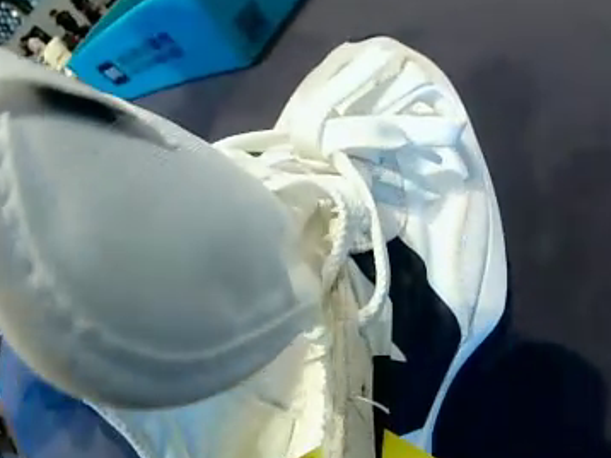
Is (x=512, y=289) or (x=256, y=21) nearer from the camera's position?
(x=512, y=289)

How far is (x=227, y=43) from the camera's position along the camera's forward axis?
0.358 m

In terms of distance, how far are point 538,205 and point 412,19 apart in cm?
23.5

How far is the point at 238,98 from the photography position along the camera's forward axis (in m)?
0.370

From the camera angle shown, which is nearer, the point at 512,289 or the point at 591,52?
the point at 512,289

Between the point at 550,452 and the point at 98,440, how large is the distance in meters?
0.413

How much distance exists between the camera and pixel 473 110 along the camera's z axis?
233 millimetres

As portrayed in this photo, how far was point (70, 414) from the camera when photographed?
0.336 metres

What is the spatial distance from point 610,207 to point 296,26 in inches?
14.84

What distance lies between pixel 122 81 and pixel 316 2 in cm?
31.4

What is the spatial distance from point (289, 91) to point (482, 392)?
30.2 centimetres

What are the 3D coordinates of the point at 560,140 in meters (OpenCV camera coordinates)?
(0.165, -0.068, 0.193)

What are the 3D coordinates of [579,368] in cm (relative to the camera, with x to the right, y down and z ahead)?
(14.4, 6.8, 13.8)

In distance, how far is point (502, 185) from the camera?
20.1cm

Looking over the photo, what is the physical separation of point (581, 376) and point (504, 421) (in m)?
0.050

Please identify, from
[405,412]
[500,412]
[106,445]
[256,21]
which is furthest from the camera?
[256,21]

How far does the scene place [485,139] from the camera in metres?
0.219

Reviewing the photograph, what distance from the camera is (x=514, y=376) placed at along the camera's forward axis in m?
0.155

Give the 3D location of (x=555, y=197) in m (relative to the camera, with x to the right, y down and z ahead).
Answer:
(0.149, -0.026, 0.181)

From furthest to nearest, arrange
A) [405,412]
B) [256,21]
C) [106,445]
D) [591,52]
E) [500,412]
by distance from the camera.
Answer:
[256,21] > [106,445] > [591,52] > [405,412] > [500,412]

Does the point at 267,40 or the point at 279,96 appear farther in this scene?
the point at 267,40

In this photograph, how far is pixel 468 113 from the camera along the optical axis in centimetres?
23.3

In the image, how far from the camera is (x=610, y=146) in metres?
0.174
